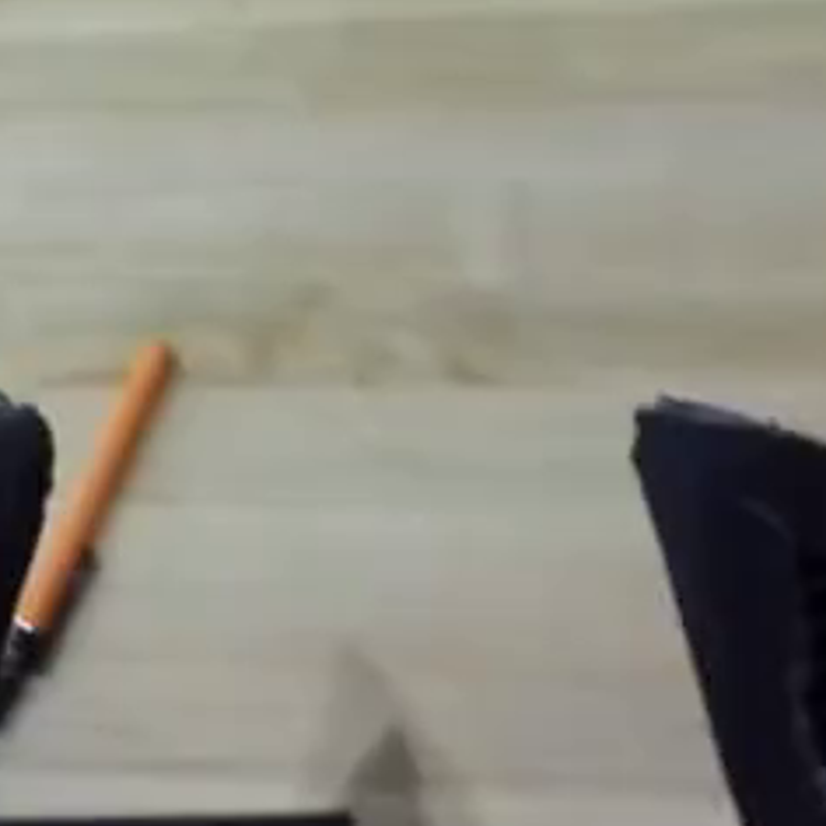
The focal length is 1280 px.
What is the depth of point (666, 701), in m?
0.386
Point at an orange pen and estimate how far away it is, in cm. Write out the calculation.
Location: (75, 530)
Opposite edges: (0, 686), (159, 343)
Span in pixels = √((159 - 0)² + (686 - 343)²) = 378 px
Physical span ≈ 13.0 cm
Depth = focal length × physical span / span in pixels = 1280 × 13.0 / 378 = 44.0 cm
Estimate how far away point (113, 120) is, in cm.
53.9
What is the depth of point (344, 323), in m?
0.471
